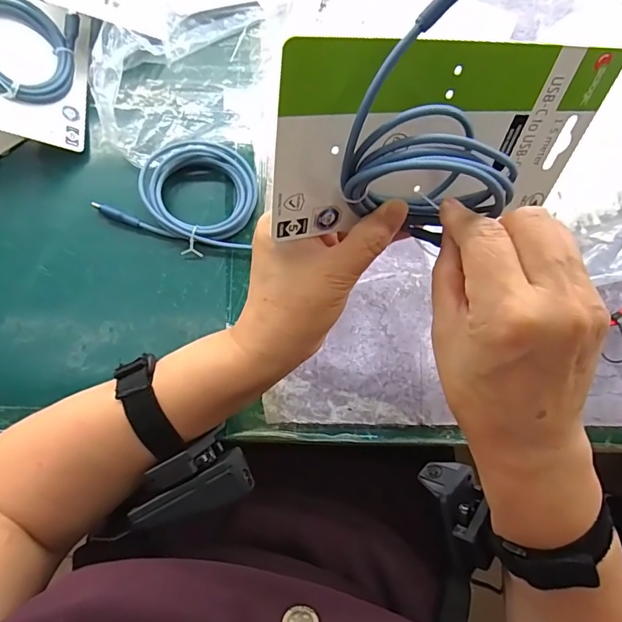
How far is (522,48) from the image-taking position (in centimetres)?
21.1

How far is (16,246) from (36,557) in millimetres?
236

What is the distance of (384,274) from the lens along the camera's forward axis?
37.0 cm

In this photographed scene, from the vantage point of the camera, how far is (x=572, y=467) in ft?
0.73

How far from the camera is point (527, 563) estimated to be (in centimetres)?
23.8

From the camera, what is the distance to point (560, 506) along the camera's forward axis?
224 mm

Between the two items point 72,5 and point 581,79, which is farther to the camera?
point 72,5

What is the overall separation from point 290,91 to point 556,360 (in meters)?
0.16

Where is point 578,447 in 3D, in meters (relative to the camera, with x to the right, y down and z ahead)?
(0.130, 0.066, 0.222)

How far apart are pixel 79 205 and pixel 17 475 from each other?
21.8 cm

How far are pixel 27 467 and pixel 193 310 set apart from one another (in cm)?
15.4

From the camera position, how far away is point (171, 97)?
1.322ft

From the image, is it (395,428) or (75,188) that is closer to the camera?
(395,428)

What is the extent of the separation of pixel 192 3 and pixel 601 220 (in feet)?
1.29

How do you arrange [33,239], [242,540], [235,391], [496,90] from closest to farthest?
[496,90] → [235,391] → [242,540] → [33,239]

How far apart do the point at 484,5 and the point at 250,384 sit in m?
0.40

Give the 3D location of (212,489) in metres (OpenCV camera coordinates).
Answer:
(-0.059, 0.108, 0.281)

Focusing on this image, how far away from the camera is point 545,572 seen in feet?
0.77

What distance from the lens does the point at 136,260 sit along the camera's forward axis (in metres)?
0.38

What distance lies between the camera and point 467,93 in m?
0.22

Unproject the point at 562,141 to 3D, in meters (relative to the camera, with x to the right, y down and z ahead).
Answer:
(0.142, -0.096, 0.259)

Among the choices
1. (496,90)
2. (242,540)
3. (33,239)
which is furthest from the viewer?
(33,239)

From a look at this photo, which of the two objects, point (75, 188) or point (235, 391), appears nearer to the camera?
point (235, 391)
